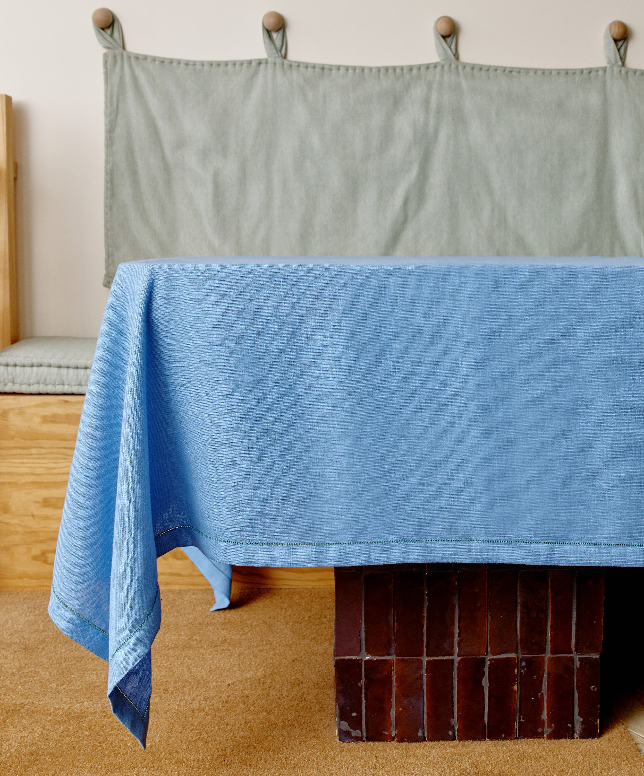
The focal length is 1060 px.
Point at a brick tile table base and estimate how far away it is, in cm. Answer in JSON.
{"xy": [467, 653], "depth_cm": 178.1}
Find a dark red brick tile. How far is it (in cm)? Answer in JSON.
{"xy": [348, 612], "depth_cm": 177.6}
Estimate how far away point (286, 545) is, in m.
1.561
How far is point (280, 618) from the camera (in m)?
2.337
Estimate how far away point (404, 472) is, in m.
1.551
